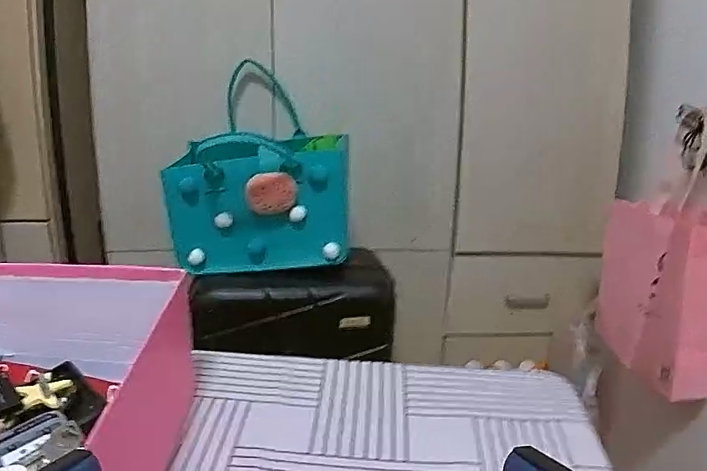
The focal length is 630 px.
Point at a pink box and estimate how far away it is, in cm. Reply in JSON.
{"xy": [119, 321], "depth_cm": 49.8}
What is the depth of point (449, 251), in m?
1.252
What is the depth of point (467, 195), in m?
1.199
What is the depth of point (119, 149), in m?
1.161
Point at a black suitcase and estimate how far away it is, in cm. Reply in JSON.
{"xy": [305, 311], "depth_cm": 105.5}
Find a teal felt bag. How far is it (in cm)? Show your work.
Pixel: (249, 201)
Edges: (162, 170), (347, 160)
Span in pixels = √((347 − 162)² + (170 − 160)²) = 185 px
True span ≈ 30.6 cm
Depth = focal length × true span / span in pixels = 630 × 30.6 / 185 = 104.2 cm
